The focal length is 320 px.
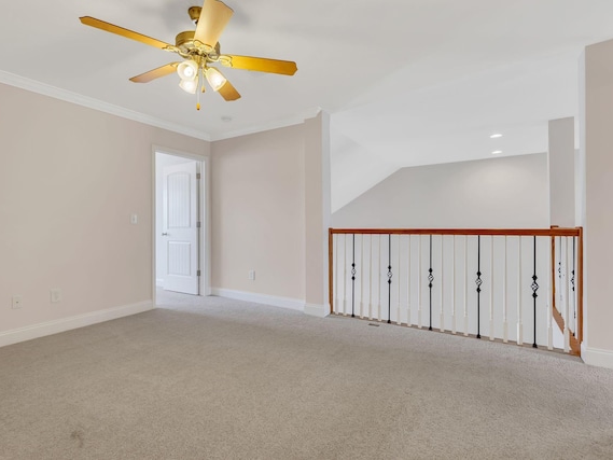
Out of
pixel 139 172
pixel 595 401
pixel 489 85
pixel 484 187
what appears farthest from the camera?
pixel 484 187

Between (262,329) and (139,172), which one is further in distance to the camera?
(139,172)

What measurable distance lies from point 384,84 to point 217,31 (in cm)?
184

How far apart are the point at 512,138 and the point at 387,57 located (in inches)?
140

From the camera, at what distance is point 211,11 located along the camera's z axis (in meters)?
1.59

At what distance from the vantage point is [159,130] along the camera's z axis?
4071mm

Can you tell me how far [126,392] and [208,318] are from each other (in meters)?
1.63

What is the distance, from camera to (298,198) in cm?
401

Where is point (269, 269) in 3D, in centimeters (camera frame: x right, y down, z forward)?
(-50, 53, 425)

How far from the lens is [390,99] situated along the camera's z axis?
347cm

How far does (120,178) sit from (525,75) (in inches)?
170

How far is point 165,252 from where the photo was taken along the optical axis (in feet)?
17.1

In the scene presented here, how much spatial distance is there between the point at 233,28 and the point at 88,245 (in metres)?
2.69

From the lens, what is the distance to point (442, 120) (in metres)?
4.16

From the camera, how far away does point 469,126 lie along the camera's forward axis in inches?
175

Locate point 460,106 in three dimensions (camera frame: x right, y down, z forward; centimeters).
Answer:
(175, -141, 367)

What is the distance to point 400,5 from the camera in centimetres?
198

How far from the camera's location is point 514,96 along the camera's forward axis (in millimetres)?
3433

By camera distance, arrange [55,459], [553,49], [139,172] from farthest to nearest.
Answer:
[139,172], [553,49], [55,459]

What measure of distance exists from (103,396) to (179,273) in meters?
3.19

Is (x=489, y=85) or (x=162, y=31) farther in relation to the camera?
(x=489, y=85)

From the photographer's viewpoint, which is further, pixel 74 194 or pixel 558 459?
pixel 74 194

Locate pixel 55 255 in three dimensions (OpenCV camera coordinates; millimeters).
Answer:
(-2503, 257, 3098)
